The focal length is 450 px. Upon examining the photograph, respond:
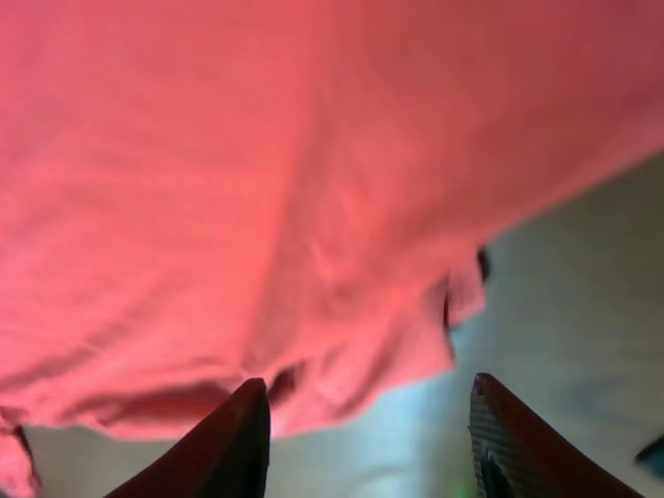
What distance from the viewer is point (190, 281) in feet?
0.882

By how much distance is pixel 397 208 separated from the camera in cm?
21.3

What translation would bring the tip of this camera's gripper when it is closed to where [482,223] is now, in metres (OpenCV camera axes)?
(0.064, -0.047, 0.113)

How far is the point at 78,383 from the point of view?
342 mm

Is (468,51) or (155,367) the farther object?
(155,367)

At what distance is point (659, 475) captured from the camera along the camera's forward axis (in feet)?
0.881

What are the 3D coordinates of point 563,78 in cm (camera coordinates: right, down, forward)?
(9.1, -6.7, 16.8)

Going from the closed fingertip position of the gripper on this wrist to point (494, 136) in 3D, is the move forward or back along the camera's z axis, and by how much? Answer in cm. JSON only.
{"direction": "forward", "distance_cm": 9.1}

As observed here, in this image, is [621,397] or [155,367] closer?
[621,397]

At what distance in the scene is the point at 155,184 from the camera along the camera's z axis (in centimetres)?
23.7

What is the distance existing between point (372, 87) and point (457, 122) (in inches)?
1.51

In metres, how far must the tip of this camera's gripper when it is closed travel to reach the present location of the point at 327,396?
0.210

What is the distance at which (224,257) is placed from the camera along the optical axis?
0.831 ft

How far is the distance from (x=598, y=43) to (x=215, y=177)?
0.176 metres

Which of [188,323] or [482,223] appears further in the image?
[188,323]

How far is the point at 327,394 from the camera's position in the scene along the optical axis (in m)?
0.295

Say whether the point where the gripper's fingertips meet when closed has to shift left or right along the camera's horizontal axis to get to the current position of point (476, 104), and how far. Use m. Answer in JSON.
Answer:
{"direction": "right", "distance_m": 0.053}

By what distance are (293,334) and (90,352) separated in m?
0.154

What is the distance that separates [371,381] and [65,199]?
20.4 cm

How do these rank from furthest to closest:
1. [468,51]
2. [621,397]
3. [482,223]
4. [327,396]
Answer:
[327,396] → [621,397] → [482,223] → [468,51]

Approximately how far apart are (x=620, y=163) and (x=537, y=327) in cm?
9.4

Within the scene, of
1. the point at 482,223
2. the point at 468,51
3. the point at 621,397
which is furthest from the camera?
the point at 621,397

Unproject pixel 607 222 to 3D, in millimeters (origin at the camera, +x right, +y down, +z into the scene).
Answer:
(125, -12, 194)

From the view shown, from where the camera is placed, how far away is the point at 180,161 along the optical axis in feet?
0.743

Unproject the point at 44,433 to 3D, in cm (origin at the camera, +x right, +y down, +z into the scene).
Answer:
(-23.8, 15.4, 39.0)

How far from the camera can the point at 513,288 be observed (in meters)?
0.222

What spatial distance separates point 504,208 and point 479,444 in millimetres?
138
